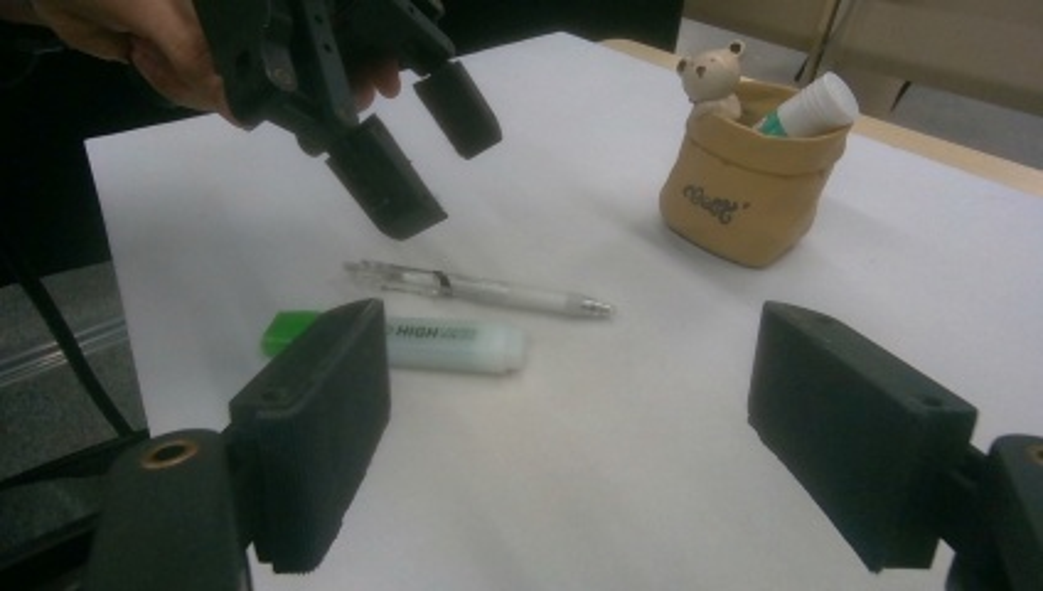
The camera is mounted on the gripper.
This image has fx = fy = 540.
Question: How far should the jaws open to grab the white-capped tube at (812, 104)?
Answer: About 2.1 centimeters

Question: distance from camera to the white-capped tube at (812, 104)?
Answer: About 24.8 centimeters

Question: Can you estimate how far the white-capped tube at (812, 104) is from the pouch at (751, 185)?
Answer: About 4.4 centimeters

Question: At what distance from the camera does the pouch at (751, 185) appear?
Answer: About 26.6 centimeters

